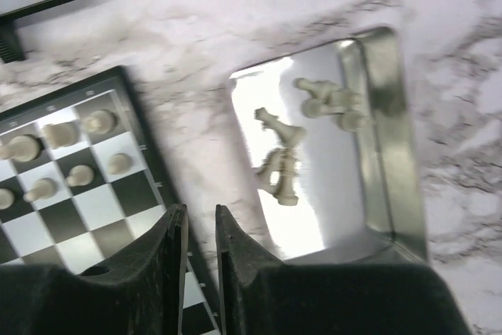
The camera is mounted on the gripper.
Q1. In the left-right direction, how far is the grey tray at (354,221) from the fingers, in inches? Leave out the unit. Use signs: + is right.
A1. 5.3

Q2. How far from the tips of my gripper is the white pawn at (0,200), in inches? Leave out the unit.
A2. 7.1

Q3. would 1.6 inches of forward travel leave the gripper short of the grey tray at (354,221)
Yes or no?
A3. yes

